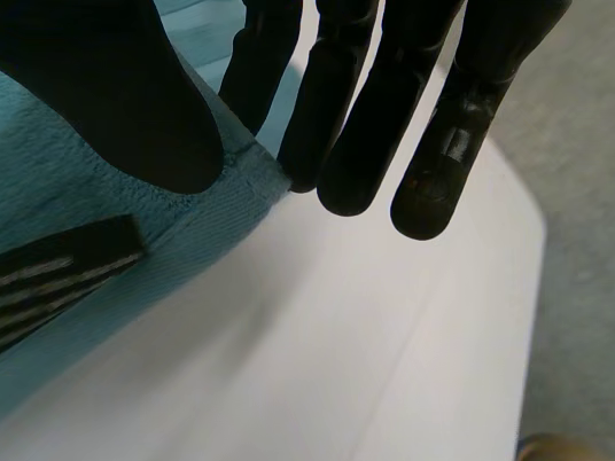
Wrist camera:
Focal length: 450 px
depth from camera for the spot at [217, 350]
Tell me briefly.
19.9 cm, roughly.
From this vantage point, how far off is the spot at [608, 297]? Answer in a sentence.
I'd estimate 67.8 cm.
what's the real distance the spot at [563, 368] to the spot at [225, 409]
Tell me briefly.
About 74.8 cm, straight-line.
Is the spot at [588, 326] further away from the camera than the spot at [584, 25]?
Yes.
